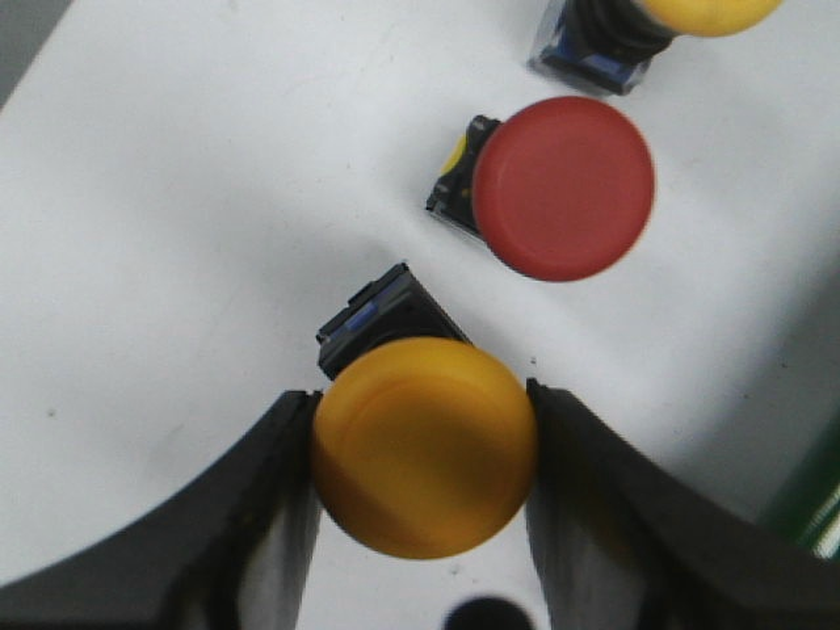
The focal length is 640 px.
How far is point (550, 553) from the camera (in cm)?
11.1
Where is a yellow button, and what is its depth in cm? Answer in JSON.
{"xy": [423, 454], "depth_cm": 10.9}
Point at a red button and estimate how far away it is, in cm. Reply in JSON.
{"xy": [562, 185], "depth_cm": 13.0}
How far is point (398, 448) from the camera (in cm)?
10.8
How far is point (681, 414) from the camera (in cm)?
22.2
